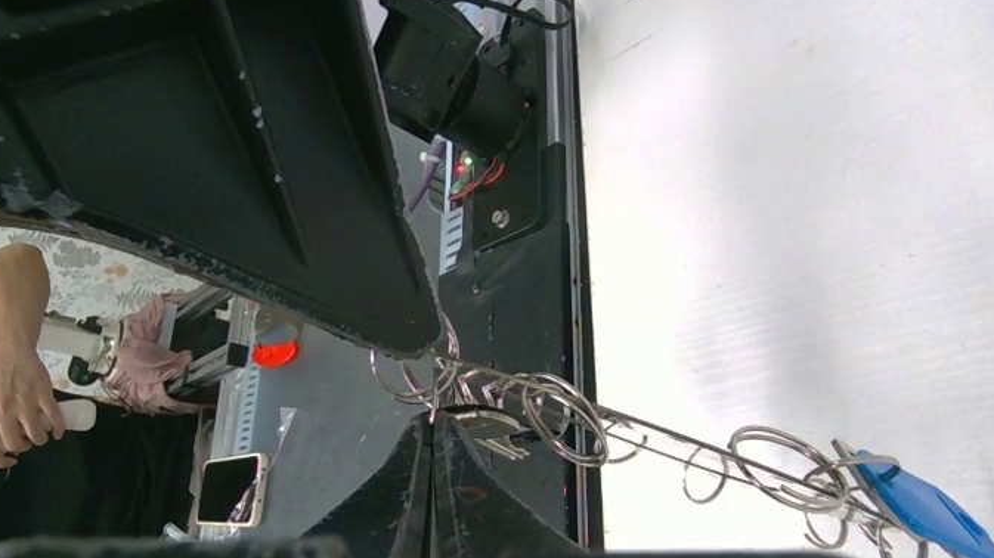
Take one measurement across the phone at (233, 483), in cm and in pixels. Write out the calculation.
True span ≈ 8.2 cm
Opposite edges: (233, 456), (233, 526)
Span in pixels = 526 − 456 = 70 px
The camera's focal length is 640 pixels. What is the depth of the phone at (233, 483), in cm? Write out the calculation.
Distance = focal length × true span / span in pixels = 640 × 8.2 / 70 = 75.0 cm
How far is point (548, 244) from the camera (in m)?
0.448
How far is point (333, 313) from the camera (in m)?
0.132
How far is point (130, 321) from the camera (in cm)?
102.3
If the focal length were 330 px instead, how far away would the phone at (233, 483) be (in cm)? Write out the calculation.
Distance = focal length × true span / span in pixels = 330 × 8.2 / 70 = 38.7 cm
